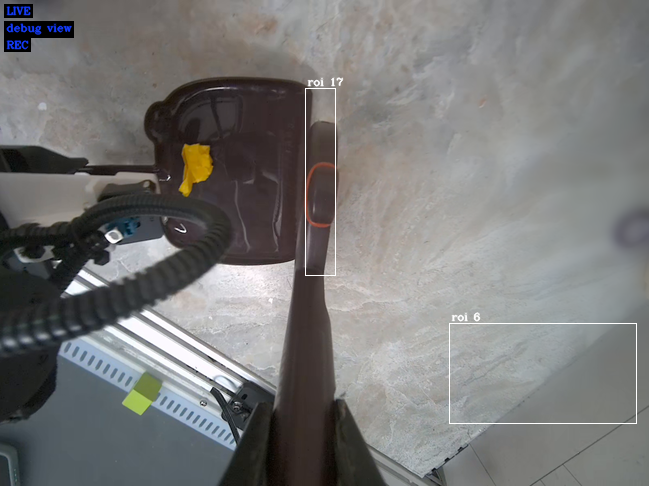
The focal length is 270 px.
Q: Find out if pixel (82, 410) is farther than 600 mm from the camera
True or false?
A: False.
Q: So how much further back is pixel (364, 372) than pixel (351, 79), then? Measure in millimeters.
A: 97
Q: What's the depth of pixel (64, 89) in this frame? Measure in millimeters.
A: 253
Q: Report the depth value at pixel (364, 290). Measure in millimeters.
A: 349
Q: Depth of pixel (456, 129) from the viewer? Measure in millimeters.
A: 311
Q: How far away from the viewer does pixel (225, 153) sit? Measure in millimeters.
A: 238
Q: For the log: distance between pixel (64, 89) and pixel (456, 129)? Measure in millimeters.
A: 398
